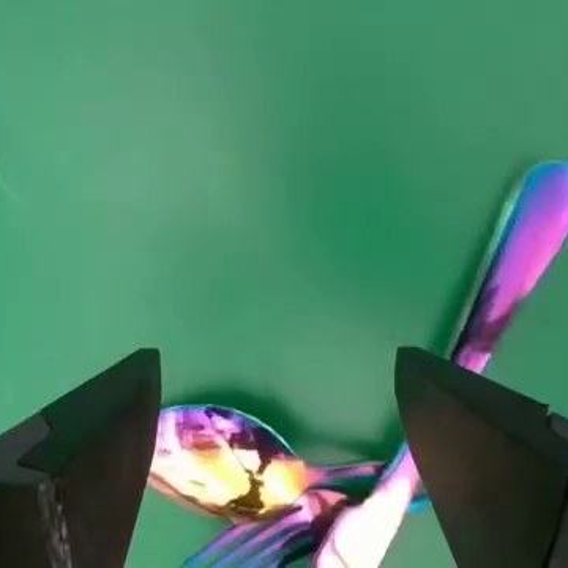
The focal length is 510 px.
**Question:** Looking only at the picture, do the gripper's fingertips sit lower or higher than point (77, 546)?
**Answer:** higher

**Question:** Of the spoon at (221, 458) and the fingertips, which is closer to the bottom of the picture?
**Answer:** the spoon at (221, 458)

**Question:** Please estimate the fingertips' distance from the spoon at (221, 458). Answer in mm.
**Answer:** 83

